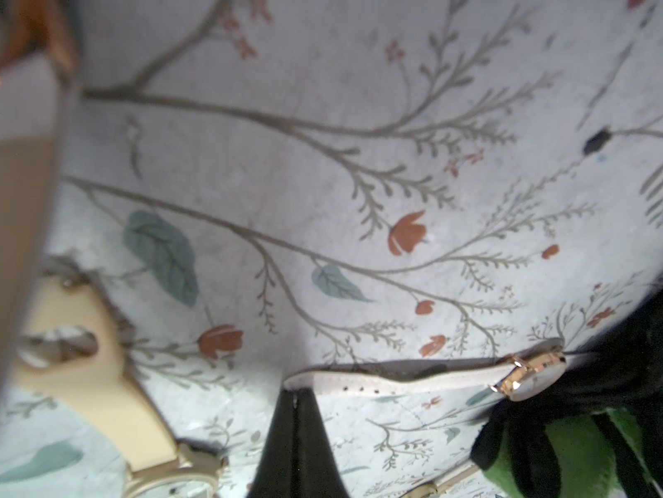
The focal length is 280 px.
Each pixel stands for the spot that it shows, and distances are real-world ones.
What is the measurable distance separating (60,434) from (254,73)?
98 millimetres

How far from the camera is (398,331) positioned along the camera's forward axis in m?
0.094

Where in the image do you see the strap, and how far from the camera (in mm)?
(376,382), 106 mm

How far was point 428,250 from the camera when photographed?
7.7cm

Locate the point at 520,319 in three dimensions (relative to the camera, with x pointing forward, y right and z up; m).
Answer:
(0.117, 0.073, -0.026)

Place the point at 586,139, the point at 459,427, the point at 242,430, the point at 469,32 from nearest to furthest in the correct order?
the point at 469,32, the point at 586,139, the point at 242,430, the point at 459,427

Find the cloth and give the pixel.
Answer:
[578, 449]

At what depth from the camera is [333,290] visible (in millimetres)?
74

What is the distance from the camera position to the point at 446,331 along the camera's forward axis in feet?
0.342

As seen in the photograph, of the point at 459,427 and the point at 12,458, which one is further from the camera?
the point at 459,427

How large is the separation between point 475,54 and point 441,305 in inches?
2.56

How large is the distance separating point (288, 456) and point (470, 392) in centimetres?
11.6

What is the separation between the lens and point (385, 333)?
0.093 meters

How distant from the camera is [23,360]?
0.054 m

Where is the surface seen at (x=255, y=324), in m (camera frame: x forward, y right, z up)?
(0.071, -0.020, -0.018)

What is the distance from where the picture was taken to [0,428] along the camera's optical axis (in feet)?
0.199

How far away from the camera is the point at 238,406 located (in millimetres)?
88

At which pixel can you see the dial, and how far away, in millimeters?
(534, 380), 147 millimeters

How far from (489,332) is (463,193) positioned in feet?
0.224

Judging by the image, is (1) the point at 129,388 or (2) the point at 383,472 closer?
(1) the point at 129,388
